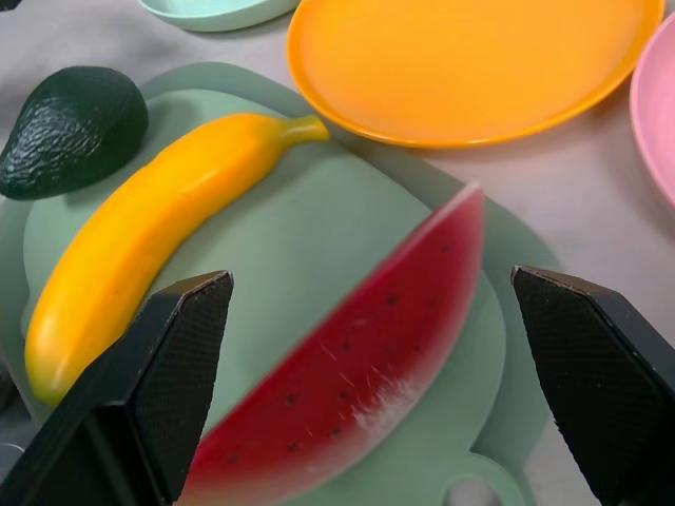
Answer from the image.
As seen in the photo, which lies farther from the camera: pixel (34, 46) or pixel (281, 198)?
Pixel (34, 46).
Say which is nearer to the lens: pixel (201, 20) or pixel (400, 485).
Pixel (400, 485).
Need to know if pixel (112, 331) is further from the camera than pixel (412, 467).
Yes.
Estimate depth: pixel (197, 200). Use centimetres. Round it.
20 centimetres.
